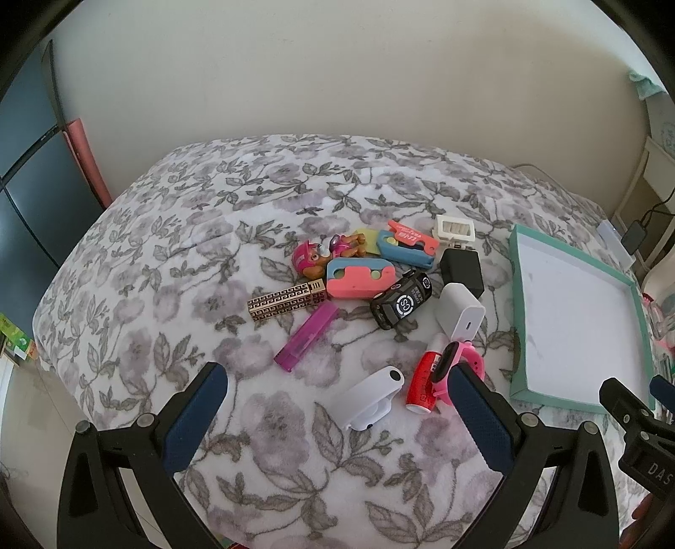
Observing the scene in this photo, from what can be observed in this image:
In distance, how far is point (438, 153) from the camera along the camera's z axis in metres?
0.460

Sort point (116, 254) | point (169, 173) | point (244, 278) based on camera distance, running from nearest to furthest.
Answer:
point (244, 278), point (116, 254), point (169, 173)

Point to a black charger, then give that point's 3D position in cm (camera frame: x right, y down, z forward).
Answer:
(462, 266), at (13.5, -2.5, 25.3)

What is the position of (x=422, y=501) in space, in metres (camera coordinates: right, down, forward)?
(0.071, 0.172, 0.151)

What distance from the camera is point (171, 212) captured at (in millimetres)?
403

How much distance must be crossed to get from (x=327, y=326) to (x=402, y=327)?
0.244ft

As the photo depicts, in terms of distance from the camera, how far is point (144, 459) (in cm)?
4.5

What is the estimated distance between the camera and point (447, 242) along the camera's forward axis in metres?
0.288

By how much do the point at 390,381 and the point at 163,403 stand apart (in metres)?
0.227

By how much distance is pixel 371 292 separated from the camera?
0.253 meters

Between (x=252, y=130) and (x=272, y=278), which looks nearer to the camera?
(x=272, y=278)

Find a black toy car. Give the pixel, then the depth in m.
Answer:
[401, 304], 0.228 m

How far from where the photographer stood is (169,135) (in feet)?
2.102

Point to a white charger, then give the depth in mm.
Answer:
(460, 311), 204 mm

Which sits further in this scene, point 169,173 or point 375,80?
point 169,173

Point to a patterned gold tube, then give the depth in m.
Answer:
(287, 302), 0.254 m

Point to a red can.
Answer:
(424,382)

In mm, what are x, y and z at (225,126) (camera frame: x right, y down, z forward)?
(-321, -473, 591)

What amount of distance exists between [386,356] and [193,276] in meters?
0.255

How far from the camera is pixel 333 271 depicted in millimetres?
259

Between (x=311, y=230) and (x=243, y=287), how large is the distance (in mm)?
117

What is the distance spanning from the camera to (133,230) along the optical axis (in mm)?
388

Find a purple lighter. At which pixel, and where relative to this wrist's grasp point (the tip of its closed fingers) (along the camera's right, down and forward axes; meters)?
(306, 338), offset (-0.028, 0.010, 0.107)
